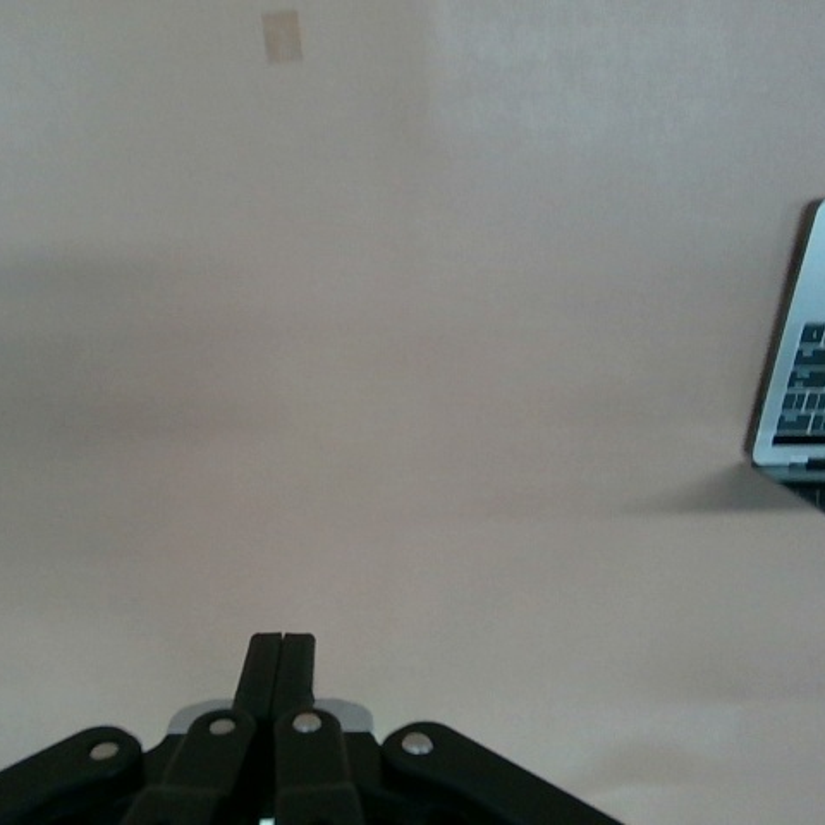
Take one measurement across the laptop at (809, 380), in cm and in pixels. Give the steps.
Real size ~ 22.7 cm
Endpoints: (809, 210), (809, 501)
Apparent size = 501 - 210 = 291 px
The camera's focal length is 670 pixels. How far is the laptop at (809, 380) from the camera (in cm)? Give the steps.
Depth = focal length * real size / apparent size = 670 * 22.7 / 291 = 52.3 cm
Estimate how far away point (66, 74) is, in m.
0.441
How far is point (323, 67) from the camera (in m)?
0.441
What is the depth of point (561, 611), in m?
0.607
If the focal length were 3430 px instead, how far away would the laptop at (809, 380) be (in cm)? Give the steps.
Depth = focal length * real size / apparent size = 3430 * 22.7 / 291 = 267.6 cm
